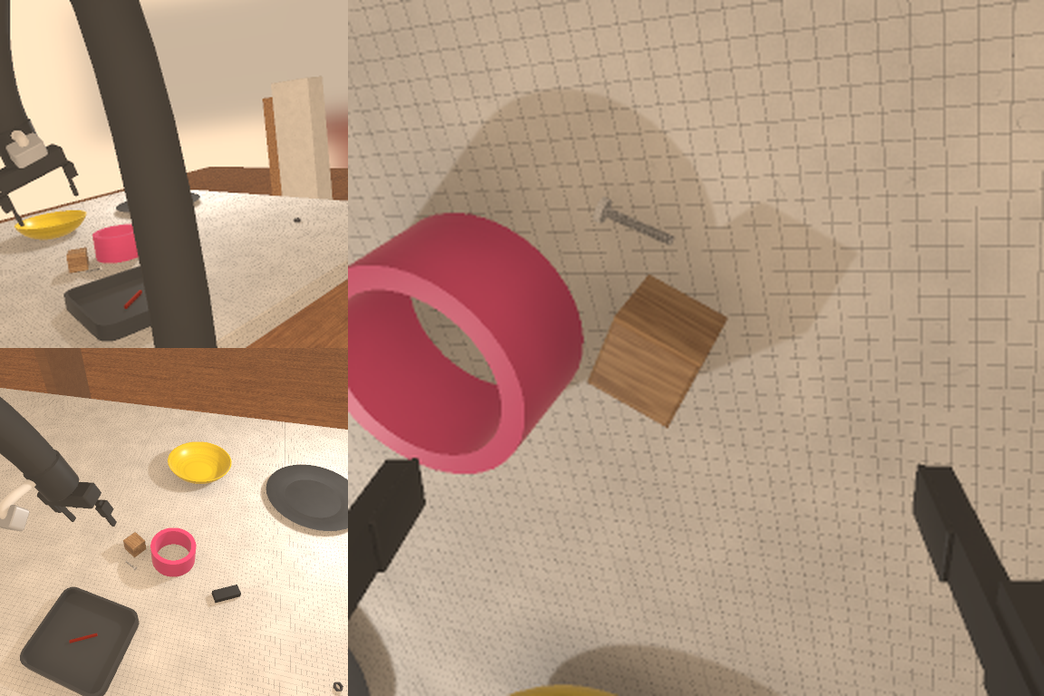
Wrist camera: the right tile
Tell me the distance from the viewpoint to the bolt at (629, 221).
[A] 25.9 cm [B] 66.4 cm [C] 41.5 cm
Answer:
A
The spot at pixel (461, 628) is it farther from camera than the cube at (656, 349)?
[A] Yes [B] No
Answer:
A
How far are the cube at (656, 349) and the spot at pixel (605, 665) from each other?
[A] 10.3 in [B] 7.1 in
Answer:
A
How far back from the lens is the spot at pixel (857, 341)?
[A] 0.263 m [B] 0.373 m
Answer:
A
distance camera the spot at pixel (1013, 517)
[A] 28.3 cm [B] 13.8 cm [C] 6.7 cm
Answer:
A
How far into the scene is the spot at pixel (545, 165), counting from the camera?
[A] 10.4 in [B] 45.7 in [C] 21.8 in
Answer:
A
